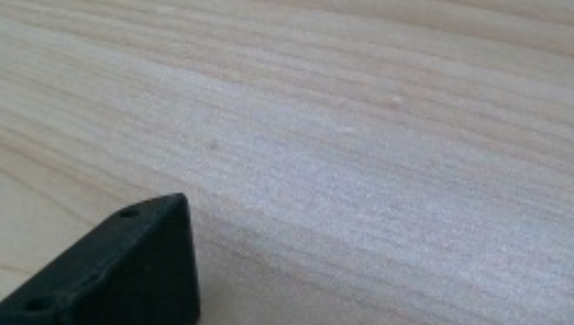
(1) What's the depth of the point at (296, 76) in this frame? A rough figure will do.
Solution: 13 cm
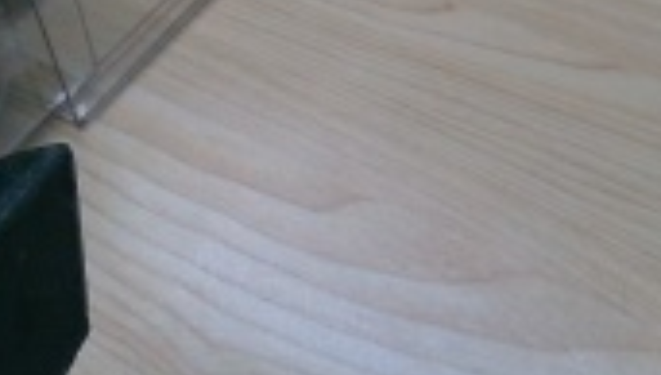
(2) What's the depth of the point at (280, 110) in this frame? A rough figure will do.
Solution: 29 cm
